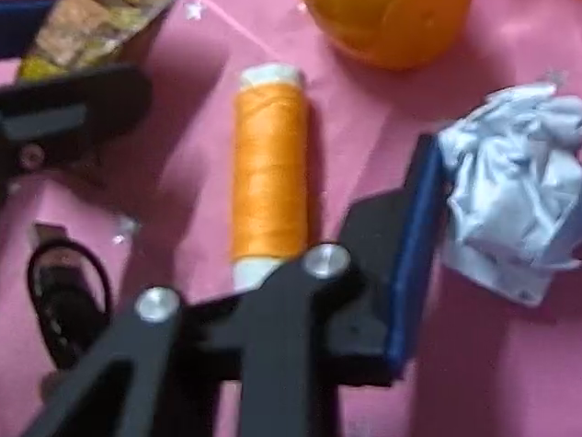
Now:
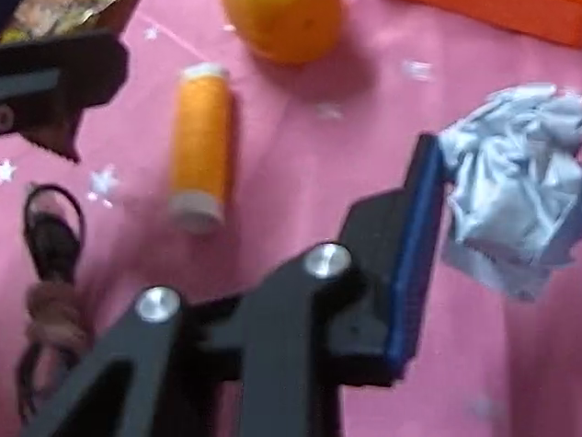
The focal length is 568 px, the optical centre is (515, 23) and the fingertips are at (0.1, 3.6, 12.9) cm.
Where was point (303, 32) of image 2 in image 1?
[421, 28]
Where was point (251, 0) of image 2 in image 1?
out of view
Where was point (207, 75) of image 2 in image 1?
[275, 82]
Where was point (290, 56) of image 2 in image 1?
[395, 59]
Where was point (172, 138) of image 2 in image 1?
[234, 167]
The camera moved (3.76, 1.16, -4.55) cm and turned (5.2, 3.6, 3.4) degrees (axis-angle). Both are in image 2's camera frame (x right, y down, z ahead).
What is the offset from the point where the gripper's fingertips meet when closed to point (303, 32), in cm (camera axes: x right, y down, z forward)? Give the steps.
Match in image 1: (421, 28)
Lens distortion: too large to triangulate
Estimated depth ≈ 17.6 cm
Right of the camera ≈ -6.9 cm
Down from the camera ≈ 0.3 cm
From the fingertips = (right, down, depth) - fingertips = (-6.9, 0.3, 17.6) - (0.1, 3.6, 12.9) = (-7.0, -3.3, 4.7) cm
Between the fingers? no
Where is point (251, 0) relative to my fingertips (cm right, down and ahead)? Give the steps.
Match in image 1: out of view, so can't triangulate
Estimated depth ≈ 17.1 cm
Right of the camera ≈ -8.6 cm
Down from the camera ≈ -0.7 cm
From the fingertips = (right, down, depth) - fingertips = (-8.6, -0.7, 17.1) - (0.1, 3.6, 12.9) = (-8.7, -4.3, 4.2) cm
Between the fingers? no
